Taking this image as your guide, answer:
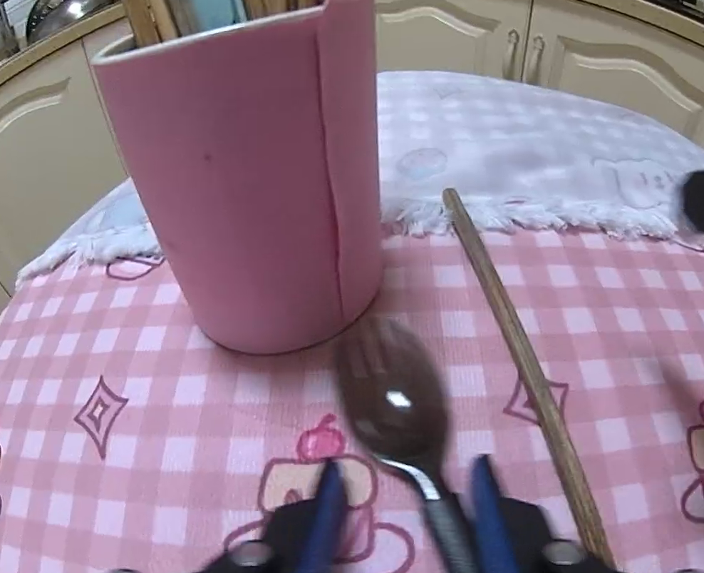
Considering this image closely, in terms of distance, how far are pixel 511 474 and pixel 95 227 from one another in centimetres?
24.6

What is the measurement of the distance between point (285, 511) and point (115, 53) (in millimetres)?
138

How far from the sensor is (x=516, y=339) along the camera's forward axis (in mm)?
149

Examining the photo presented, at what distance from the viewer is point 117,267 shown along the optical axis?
0.20 meters

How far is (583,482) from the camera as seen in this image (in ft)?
0.36

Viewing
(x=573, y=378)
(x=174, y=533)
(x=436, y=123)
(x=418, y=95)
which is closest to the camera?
(x=174, y=533)

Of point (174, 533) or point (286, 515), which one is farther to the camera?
point (174, 533)

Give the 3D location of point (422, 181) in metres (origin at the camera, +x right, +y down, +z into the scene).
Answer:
(0.035, -0.054, 0.218)

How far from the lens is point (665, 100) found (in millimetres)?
545

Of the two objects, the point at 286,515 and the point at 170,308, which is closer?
the point at 286,515

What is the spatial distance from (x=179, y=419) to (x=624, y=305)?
0.584 feet

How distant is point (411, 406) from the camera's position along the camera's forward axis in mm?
127

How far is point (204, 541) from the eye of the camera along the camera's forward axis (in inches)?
4.28

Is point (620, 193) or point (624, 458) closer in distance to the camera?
point (624, 458)

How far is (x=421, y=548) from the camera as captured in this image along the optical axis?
0.340 feet

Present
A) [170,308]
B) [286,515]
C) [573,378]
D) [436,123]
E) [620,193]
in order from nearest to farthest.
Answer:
1. [286,515]
2. [573,378]
3. [170,308]
4. [620,193]
5. [436,123]

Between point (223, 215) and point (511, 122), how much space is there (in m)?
0.23

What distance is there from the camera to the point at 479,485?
0.322ft

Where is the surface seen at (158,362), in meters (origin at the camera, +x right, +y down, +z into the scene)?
(-0.075, 0.026, 0.156)

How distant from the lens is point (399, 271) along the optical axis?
0.580 ft

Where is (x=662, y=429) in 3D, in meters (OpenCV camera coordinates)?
(0.107, 0.046, 0.118)

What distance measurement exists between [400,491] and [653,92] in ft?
2.48

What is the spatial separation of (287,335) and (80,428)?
0.09 meters
